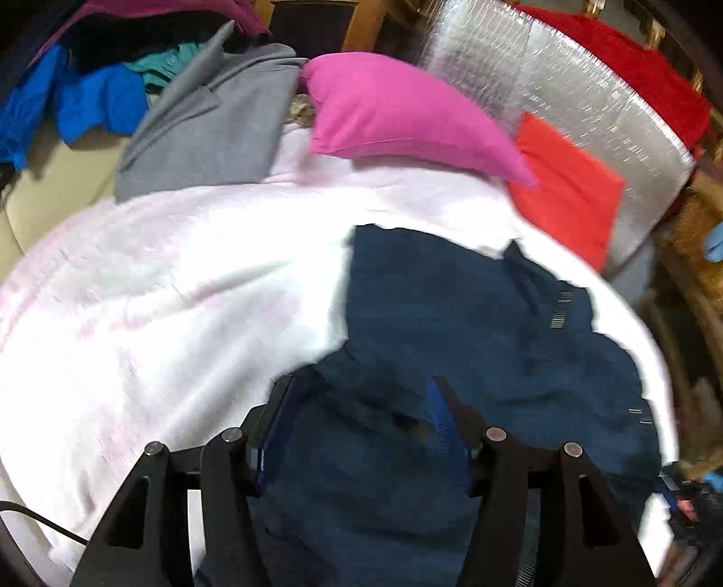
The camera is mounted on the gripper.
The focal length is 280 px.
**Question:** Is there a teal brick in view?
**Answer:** No

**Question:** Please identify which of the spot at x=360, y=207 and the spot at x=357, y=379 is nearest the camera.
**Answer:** Comparing how far the spot at x=360, y=207 and the spot at x=357, y=379 are from the camera, the nearer is the spot at x=357, y=379.

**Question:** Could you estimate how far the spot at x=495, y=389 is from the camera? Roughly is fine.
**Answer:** Seen from the camera, the spot at x=495, y=389 lies at a depth of 17 centimeters.

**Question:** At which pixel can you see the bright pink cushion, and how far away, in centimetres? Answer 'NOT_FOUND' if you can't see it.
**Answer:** x=398, y=113, 28 centimeters

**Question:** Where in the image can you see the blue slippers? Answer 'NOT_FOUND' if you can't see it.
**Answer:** NOT_FOUND

